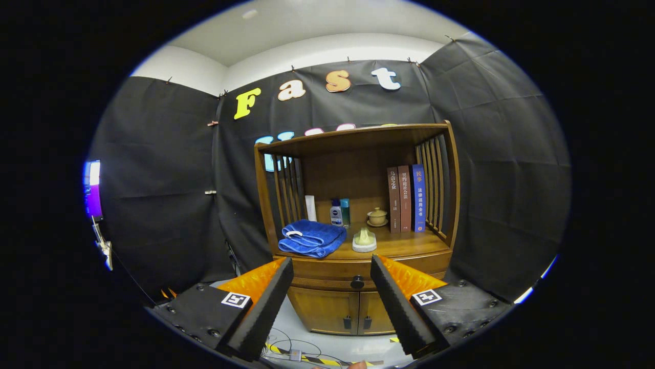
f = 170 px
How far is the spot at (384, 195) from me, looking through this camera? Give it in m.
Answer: Approximately 0.722 metres
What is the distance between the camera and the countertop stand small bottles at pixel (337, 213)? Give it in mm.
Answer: Approximately 726 millimetres
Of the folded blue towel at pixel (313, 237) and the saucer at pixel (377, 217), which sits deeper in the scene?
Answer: The saucer
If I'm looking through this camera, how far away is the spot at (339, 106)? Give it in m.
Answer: Approximately 1.062 metres
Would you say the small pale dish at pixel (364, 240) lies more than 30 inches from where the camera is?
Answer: Nope
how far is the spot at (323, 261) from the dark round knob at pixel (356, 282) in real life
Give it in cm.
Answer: Approximately 11.8 centimetres
